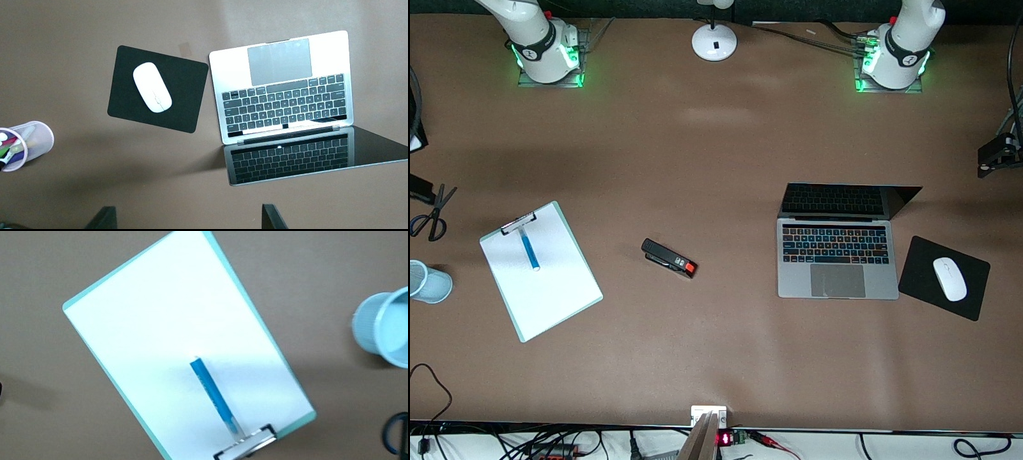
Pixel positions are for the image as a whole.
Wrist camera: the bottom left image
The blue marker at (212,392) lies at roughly 481 millimeters from the camera.
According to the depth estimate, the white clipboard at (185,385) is 493 millimeters from the camera.
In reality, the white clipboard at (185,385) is 220 millimeters wide.
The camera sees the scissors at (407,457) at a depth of 513 millimeters.
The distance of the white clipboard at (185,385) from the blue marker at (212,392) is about 41 millimeters.
